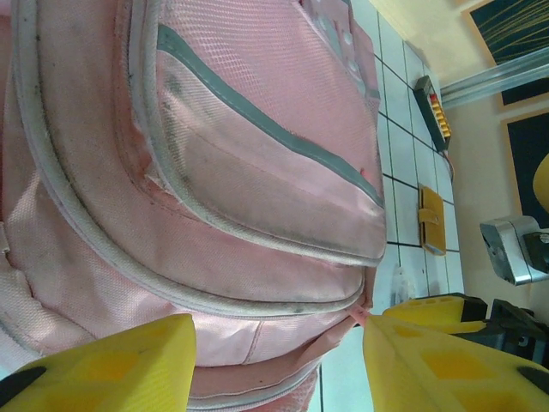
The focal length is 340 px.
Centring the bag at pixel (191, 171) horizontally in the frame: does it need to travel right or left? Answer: right
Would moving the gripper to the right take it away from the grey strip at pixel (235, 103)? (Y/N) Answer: Y
